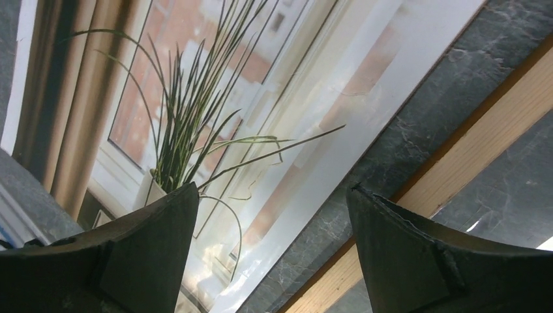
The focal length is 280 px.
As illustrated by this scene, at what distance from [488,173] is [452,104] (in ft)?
0.12

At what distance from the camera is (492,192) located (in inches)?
5.25

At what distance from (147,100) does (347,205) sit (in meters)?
0.16

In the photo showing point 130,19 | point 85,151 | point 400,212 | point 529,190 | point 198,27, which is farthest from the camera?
point 85,151

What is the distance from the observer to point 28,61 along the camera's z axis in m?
0.26

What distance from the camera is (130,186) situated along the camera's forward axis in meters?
0.24

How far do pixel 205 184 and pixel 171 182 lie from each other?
0.03 m

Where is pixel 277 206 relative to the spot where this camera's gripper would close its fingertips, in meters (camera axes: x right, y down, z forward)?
(0.003, 0.015, 0.034)

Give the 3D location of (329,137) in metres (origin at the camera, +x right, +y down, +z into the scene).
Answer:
(0.031, -0.011, 0.160)

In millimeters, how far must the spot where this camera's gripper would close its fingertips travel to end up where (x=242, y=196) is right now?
50

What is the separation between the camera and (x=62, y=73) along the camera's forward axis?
0.807 ft

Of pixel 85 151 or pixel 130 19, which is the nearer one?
pixel 130 19

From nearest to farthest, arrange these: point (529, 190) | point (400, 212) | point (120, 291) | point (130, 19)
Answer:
1. point (120, 291)
2. point (400, 212)
3. point (529, 190)
4. point (130, 19)

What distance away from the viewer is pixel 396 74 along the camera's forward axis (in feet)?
0.46

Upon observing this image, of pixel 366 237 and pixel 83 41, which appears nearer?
pixel 366 237

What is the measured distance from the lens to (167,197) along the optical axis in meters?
0.12

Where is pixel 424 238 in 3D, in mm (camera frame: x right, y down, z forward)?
(41, 22, 76)

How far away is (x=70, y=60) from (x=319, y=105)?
221mm

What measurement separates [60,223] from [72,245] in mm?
298

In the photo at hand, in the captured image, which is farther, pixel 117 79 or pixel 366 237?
pixel 117 79

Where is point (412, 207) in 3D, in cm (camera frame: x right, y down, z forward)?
(7.2, 2.6, 14.8)

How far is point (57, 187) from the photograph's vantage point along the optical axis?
28.6cm

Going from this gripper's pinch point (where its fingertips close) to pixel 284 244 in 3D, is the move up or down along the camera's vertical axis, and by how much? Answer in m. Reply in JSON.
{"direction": "down", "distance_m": 0.041}

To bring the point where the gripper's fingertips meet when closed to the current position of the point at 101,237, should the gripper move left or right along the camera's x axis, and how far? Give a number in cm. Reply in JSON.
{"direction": "left", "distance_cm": 4.6}

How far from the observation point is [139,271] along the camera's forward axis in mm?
85

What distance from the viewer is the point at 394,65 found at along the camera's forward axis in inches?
5.48
